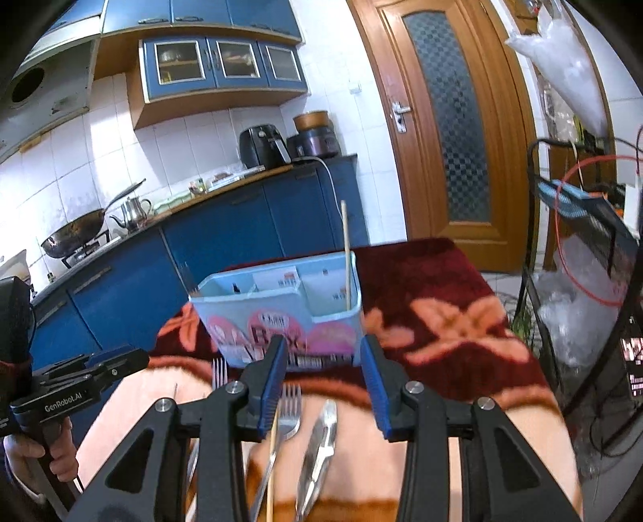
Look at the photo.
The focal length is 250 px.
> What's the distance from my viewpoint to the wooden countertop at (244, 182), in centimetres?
84.5 centimetres.
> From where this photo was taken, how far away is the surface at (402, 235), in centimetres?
156.1 centimetres.
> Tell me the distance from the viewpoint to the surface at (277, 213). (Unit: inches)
41.2 inches.
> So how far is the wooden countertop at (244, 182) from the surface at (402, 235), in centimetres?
109.3 centimetres.
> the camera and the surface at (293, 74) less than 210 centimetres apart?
Yes.
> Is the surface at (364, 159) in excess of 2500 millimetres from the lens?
No.
